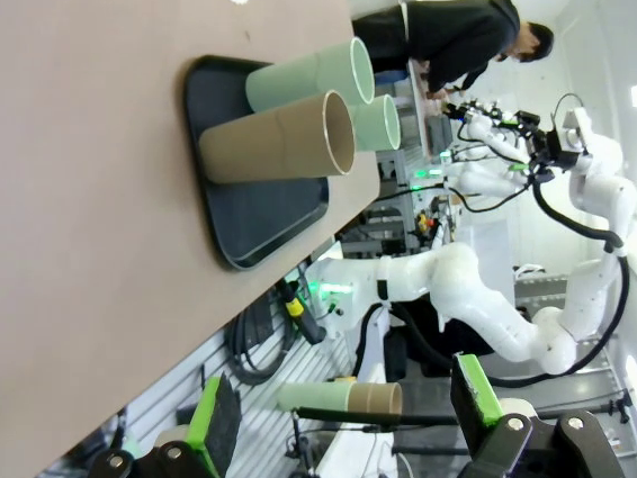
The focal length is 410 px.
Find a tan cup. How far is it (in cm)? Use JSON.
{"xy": [303, 138], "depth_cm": 37.4}
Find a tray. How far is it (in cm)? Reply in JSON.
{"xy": [252, 217], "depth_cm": 52.8}
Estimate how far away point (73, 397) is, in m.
0.262
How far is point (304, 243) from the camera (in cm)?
66.0
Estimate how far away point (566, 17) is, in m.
3.815
